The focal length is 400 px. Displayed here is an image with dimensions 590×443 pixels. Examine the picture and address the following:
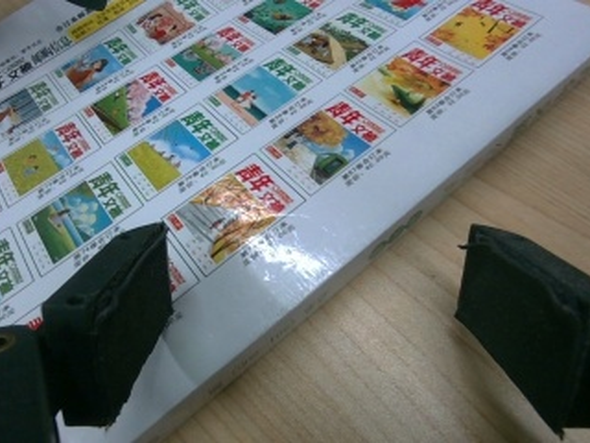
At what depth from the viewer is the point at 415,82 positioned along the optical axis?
0.133 metres

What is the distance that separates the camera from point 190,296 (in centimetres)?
10.1

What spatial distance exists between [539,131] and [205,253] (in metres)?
0.118

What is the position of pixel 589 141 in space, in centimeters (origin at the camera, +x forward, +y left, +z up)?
(13.4, -9.6, 2.6)

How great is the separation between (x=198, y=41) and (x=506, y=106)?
115mm

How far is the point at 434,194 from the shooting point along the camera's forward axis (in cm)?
11.6

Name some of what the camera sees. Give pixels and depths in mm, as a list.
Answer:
- book [260,119]: 133 mm

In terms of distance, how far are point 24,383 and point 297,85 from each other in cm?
11.8

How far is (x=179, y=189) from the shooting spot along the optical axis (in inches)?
4.84

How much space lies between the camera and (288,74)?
142 millimetres

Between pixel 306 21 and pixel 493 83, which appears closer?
pixel 493 83

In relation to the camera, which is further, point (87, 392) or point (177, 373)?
point (177, 373)

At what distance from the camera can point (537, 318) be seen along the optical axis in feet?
0.224

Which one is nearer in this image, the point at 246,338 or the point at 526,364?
the point at 526,364

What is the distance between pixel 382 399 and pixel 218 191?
0.073 m

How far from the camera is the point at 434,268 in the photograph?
0.118 m

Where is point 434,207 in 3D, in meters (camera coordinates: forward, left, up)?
(0.125, -0.043, 0.004)

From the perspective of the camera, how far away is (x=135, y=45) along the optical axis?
0.162 metres
